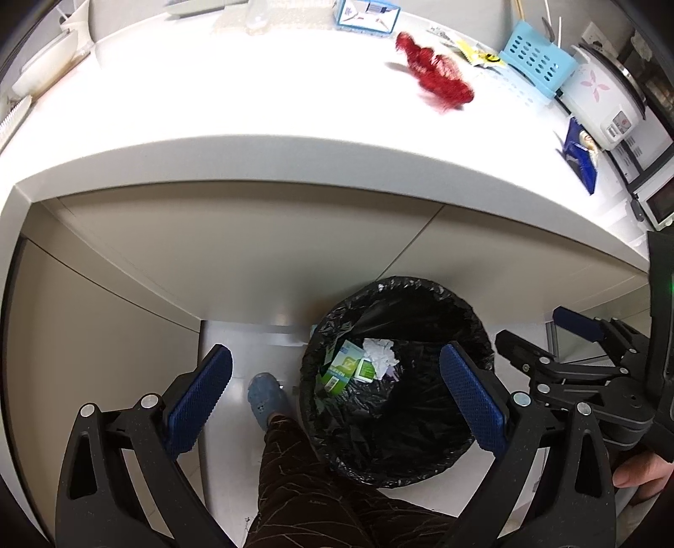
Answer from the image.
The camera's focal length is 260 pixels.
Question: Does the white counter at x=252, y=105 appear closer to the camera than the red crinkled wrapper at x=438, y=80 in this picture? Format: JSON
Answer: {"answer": true}

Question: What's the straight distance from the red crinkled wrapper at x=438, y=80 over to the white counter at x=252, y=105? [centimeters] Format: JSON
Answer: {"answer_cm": 13.8}

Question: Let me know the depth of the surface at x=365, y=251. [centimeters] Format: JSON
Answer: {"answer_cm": 28.5}

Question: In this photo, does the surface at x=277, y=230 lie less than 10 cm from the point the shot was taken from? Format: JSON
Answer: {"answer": false}

